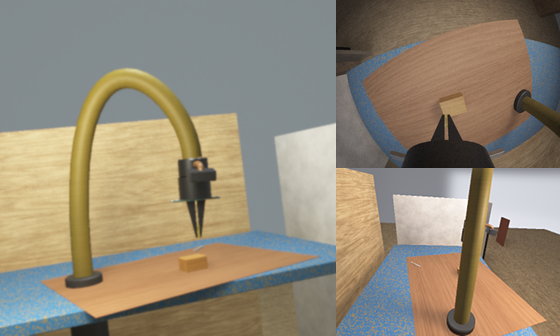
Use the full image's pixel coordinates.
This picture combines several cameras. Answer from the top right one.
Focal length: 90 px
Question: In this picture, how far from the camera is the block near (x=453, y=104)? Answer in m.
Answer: The camera is 0.200 meters from the block near (x=453, y=104).

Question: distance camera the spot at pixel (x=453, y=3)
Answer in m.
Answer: Somewhere near 0.832 meters.

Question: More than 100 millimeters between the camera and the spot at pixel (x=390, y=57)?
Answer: Yep

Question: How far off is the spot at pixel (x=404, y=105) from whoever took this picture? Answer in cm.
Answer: Its depth is about 22.6 centimeters.

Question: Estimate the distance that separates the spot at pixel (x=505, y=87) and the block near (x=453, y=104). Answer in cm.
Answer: About 17.3 centimeters apart.

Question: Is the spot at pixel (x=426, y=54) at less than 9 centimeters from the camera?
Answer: Nope

